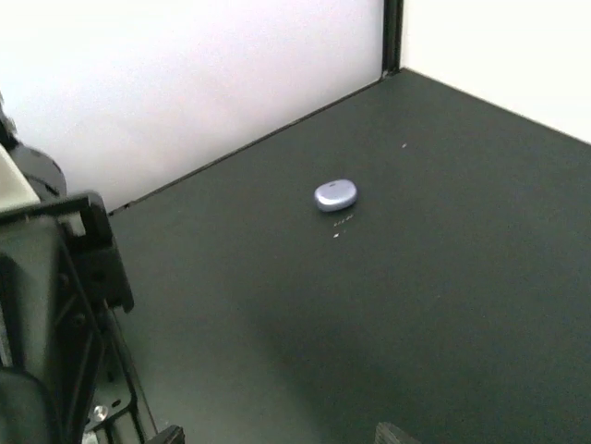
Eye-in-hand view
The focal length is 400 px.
Comparing the surface at (451, 194) and the surface at (81, 411), the more distant object is the surface at (451, 194).
Seen from the camera, of the surface at (250, 101) and the surface at (528, 219) the further one is the surface at (250, 101).
Of the surface at (191, 135) and the surface at (488, 172), nearest the camera position is the surface at (488, 172).
The range from the camera to the surface at (176, 23) is 60.7 cm.
